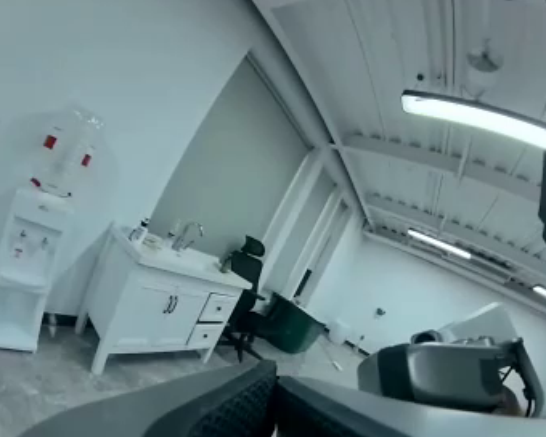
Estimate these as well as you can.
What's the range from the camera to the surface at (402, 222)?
14.5 ft

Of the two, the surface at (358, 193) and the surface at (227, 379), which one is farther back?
the surface at (358, 193)

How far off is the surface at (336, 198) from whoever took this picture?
13.4 ft

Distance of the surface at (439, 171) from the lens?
8.0 ft

